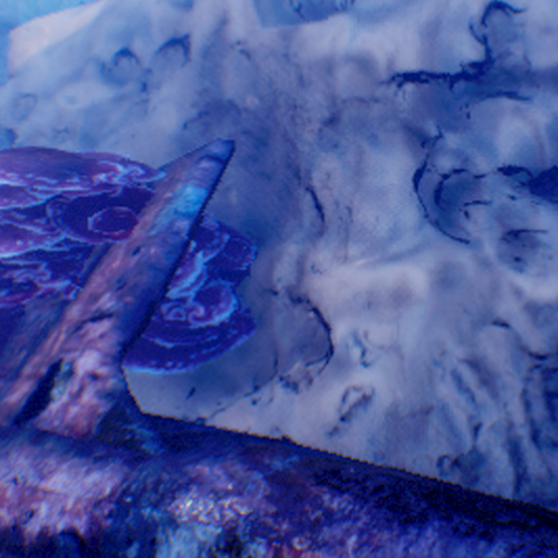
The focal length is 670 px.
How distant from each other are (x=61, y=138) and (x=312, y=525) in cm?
630

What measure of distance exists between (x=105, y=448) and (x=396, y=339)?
2.08 metres

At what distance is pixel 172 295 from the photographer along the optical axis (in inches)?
213

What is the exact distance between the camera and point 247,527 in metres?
2.44

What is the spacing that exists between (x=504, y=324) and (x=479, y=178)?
1.26 metres

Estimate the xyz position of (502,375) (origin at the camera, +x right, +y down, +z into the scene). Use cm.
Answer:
(160, 67, 468)

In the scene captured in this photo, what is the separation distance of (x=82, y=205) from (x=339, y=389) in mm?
2250

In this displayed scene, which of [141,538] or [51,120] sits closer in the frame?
[141,538]

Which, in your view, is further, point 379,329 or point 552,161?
point 552,161

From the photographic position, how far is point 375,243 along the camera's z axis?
16.7 ft

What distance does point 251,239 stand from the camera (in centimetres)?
667

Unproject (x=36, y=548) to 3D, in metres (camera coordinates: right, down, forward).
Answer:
(-0.95, 1.07, 3.17)

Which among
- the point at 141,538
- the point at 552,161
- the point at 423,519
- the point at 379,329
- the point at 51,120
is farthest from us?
the point at 51,120

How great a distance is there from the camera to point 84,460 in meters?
3.28

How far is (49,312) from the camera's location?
4972mm

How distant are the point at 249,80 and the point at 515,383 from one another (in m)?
3.81

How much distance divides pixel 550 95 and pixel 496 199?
1067mm

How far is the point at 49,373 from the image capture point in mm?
4179

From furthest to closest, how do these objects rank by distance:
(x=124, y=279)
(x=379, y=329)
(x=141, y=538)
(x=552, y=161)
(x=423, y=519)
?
(x=552, y=161) > (x=379, y=329) > (x=124, y=279) > (x=141, y=538) > (x=423, y=519)

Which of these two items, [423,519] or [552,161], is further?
[552,161]

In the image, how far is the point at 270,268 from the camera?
18.8ft

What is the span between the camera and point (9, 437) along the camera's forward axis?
385 centimetres

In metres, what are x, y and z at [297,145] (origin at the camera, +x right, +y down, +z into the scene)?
(0.19, -1.18, 5.75)
